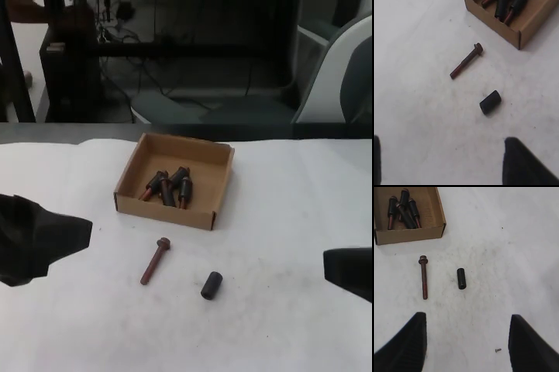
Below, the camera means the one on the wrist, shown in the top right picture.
For the short black sleeve @ (490, 102) and the point at (485, 35), whose distance to the camera is larger?
1) the short black sleeve @ (490, 102) 2) the point at (485, 35)
2) the point at (485, 35)
How far away from the viewer does the point at (476, 136) sit?
1) 379 millimetres 2) 770 millimetres 3) 1563 millimetres 4) 3173 millimetres
1) 379 millimetres
Of the point at (442, 167) and the point at (506, 174), which one is farther from the camera?
1) the point at (506, 174) 2) the point at (442, 167)
2) the point at (442, 167)
How much distance lies between the short black sleeve @ (490, 102) and the copper-coloured bolt @ (465, 61), point to point?
1) 49 millimetres 2) 86 millimetres
2) 86 millimetres
Tell me how far it is between the point at (442, 167) and the point at (476, 136).
1) 30 millimetres 2) 65 millimetres 3) 6 millimetres 4) 14 millimetres
2) 65 millimetres
Kindly provide the distance between the point at (454, 115) and the point at (506, 174).
1) 1339 millimetres 2) 792 millimetres 3) 277 millimetres 4) 468 millimetres
3) 277 millimetres
